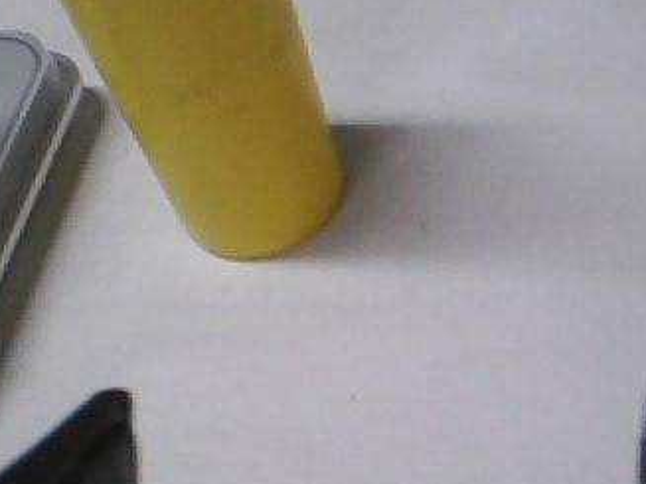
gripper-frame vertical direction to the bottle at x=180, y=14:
up
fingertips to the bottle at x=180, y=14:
0.157m
